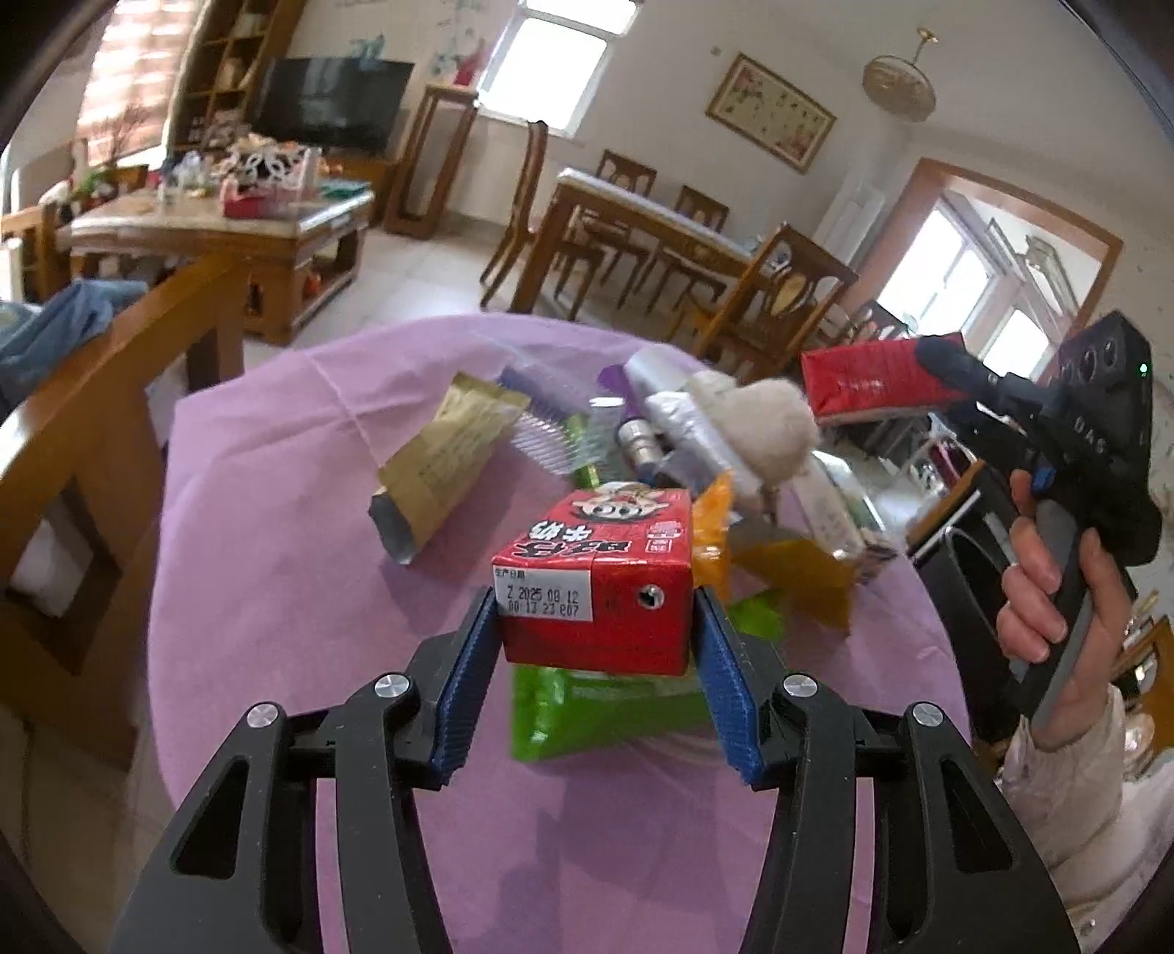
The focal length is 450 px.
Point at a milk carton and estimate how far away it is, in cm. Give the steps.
Pixel: (599, 580)
Endpoints: (493, 574), (692, 580)
Size in the image = sqrt((692 - 493)^2 + (580 - 574)^2) = 199 px
Physical size: about 5.1 cm
Depth = focal length * physical size / size in the image = 450 * 5.1 / 199 = 11.5 cm
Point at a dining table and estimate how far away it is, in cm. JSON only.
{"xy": [644, 220], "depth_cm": 164.6}
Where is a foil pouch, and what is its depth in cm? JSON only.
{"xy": [447, 461], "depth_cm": 20.9}
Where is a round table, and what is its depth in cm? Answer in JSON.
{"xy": [310, 469], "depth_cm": 22.2}
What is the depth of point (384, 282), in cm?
192.2
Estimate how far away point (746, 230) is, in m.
2.964
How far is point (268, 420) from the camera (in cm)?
23.4
